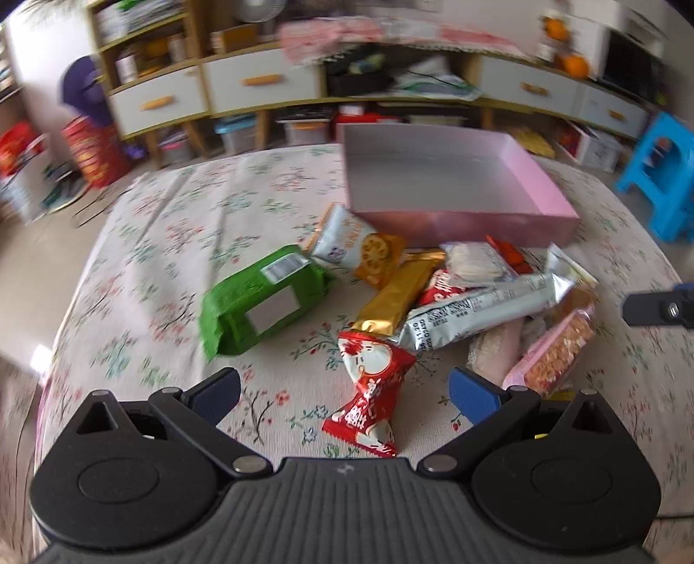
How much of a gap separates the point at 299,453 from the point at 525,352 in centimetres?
17.4

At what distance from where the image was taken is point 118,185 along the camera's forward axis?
1.053 meters

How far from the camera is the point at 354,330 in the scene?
22.8 centimetres

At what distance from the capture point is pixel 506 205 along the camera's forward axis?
34.4cm

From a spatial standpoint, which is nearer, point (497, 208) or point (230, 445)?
point (230, 445)

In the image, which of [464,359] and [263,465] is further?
[464,359]

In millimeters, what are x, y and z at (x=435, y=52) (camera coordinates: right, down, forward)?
(313, -837, 848)

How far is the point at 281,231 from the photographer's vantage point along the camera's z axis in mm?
315

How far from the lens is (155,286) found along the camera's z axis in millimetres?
277

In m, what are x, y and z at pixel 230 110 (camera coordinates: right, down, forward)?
(-0.384, -0.625, 0.918)

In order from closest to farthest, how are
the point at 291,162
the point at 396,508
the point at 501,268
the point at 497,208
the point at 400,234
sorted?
the point at 396,508
the point at 501,268
the point at 400,234
the point at 497,208
the point at 291,162

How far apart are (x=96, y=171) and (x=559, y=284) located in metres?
1.557

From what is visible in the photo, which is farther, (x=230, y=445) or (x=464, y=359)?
(x=464, y=359)

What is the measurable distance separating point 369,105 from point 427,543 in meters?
1.161

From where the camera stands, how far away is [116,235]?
331 millimetres

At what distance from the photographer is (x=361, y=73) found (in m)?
0.833

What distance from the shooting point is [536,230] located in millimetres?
278

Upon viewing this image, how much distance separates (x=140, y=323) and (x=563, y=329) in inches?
13.37

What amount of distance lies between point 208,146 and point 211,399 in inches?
48.72

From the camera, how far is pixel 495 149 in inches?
15.75

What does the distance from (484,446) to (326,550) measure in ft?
0.146

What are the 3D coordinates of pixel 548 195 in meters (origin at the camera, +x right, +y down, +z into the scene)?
(0.244, -0.120, 0.316)

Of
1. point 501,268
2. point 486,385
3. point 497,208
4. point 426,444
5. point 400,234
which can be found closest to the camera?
point 486,385
